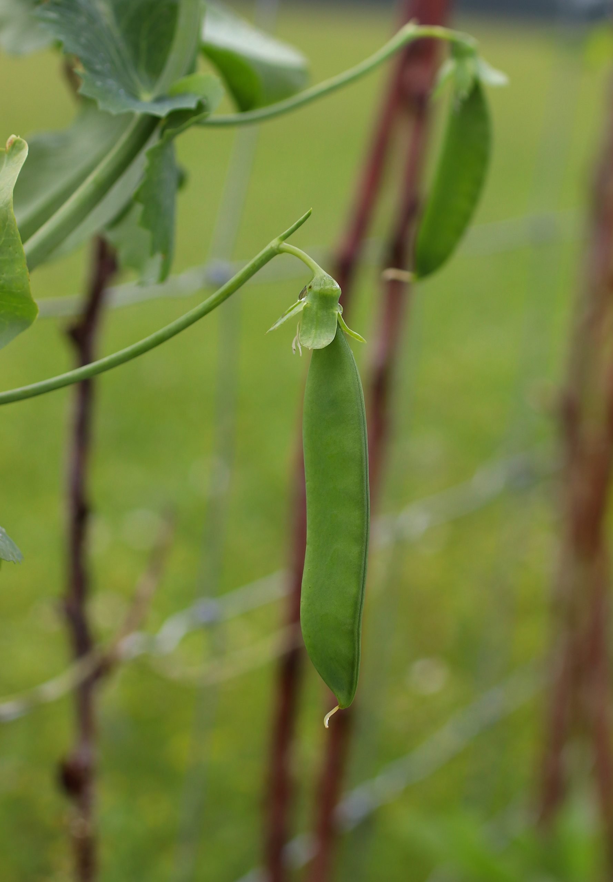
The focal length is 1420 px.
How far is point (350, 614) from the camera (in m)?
0.25
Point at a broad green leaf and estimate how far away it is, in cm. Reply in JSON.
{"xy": [159, 191], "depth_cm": 27.3}
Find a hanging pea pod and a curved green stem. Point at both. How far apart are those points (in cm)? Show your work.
Hanging pea pod: at (333, 484), depth: about 24.3 cm
Curved green stem: at (346, 75), depth: about 28.8 cm
Offset across the image: about 8.1 cm
Depth offset = 28.8 - 24.3 = 4.5 cm
Distance = sqrt(offset across the image^2 + depth offset^2) = sqrt(8.1^2 + 4.5^2) = 9.3 cm
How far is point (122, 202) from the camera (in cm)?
28.6
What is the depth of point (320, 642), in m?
0.25
